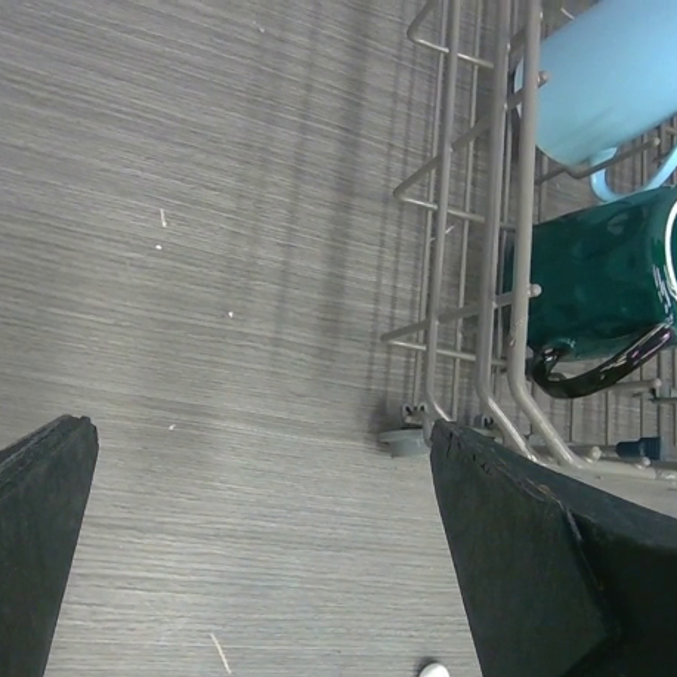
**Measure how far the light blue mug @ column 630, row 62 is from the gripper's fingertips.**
~30.3cm

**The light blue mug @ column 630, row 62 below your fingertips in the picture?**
no

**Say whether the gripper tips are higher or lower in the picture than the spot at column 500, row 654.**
higher

